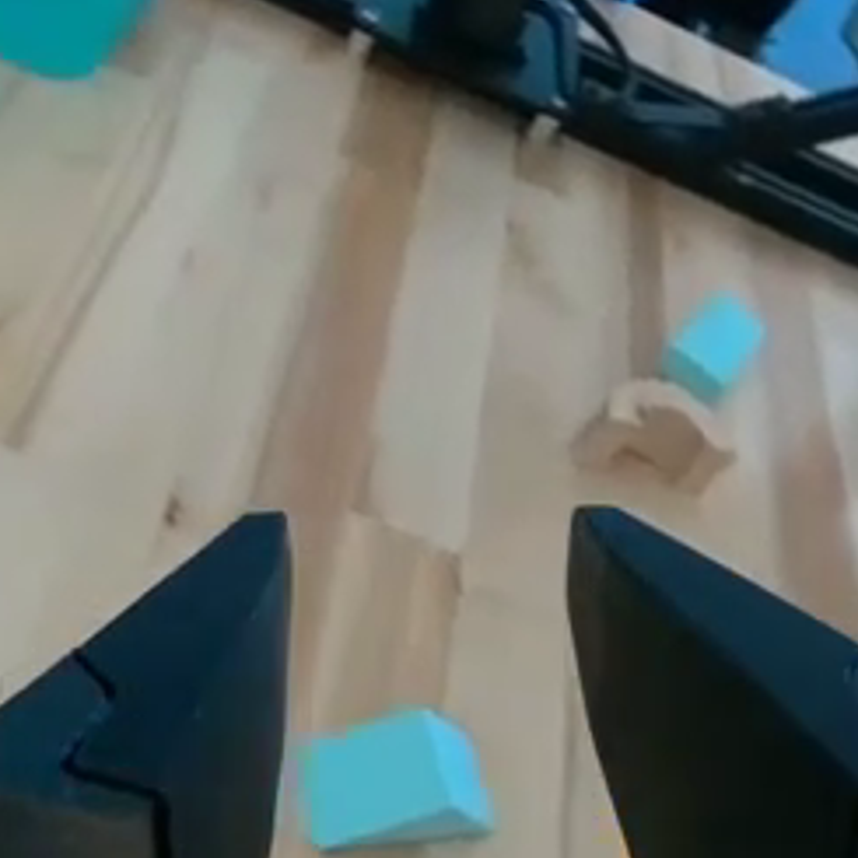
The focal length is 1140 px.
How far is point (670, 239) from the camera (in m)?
0.593
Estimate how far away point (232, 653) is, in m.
0.076
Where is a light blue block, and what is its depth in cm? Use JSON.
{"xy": [393, 779], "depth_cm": 32.0}
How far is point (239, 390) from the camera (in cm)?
41.9
